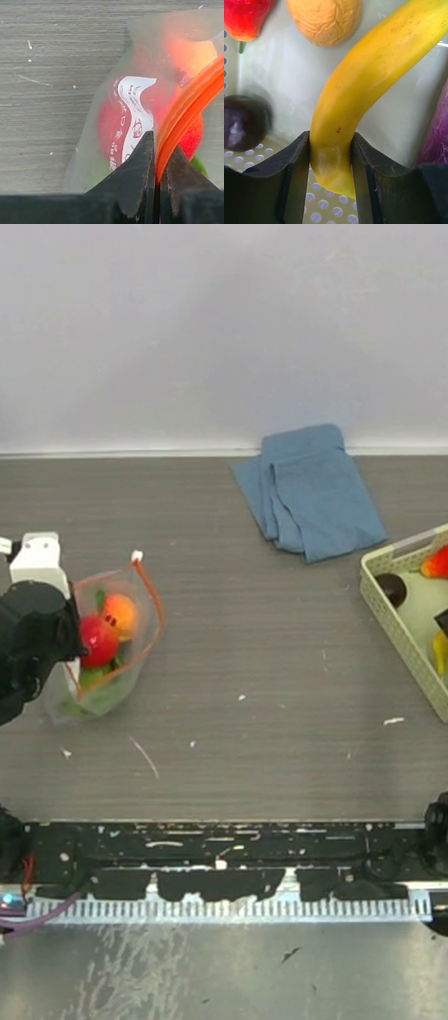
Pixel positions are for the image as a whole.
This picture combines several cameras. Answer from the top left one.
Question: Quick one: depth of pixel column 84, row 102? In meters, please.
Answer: roughly 0.364 meters

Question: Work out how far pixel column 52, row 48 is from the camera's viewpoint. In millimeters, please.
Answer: roughly 374 millimeters

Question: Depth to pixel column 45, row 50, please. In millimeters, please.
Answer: roughly 374 millimeters

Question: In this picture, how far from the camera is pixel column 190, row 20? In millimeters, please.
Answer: roughly 369 millimeters

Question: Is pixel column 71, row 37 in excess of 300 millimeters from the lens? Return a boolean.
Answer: true

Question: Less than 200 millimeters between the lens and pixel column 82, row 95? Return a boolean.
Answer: false

